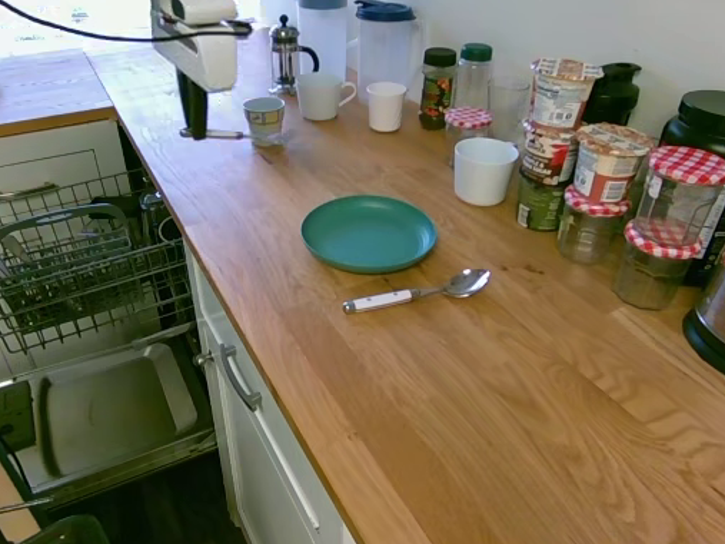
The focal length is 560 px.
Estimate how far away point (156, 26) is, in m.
0.76
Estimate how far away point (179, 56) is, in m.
0.71
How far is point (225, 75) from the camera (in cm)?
66.5
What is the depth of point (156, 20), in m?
0.76
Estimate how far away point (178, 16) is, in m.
0.64
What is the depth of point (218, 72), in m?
0.66
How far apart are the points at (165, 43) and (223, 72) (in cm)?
14.2
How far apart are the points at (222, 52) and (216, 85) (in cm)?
3.9
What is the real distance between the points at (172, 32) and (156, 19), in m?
0.06
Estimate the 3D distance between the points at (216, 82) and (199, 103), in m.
0.10
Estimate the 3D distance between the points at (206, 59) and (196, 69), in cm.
3.8
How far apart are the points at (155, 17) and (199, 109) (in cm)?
13.6
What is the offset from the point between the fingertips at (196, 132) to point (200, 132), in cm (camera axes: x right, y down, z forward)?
0.8, 0.2, -1.0
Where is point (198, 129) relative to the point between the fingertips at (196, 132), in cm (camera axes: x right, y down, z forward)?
0.6, -0.1, -1.6
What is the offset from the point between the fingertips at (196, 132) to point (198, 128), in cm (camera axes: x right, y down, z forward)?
0.6, -0.3, -1.7
